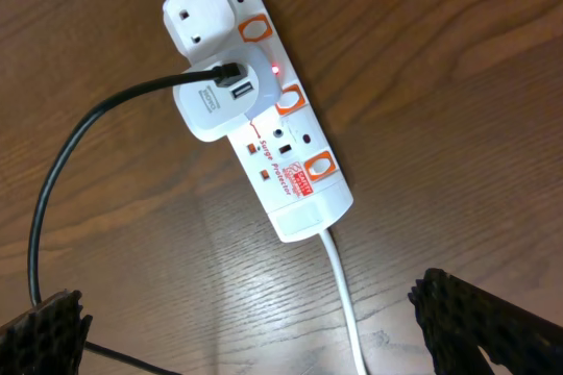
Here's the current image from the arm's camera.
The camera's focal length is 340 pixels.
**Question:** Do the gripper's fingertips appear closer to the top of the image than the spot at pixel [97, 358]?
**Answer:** yes

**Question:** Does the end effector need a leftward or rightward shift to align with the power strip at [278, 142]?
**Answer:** right

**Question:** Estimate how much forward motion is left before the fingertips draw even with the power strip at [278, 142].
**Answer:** 16.9cm

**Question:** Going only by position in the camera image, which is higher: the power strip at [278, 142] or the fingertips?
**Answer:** the power strip at [278, 142]

